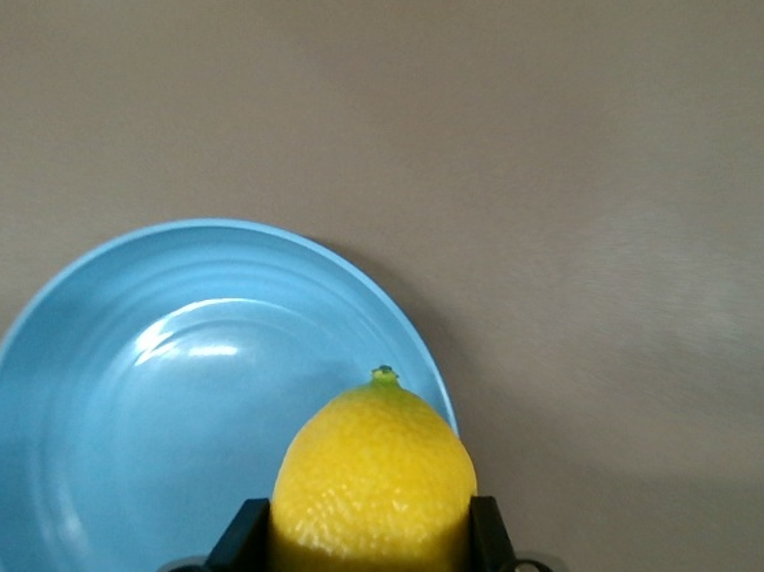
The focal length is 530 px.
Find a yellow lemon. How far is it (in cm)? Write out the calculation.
Position in the image: (372, 520)
Opposite edges: (270, 509), (468, 509)
Size in pixels = 468 - 270 = 198 px
Real size ≈ 5.1 cm
Depth = focal length · real size / size in pixels = 530 · 5.1 / 198 = 13.7 cm
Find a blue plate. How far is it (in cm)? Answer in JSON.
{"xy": [128, 406], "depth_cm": 22.1}
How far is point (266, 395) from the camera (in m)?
0.22
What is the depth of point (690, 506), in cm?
21.2
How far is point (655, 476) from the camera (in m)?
0.21
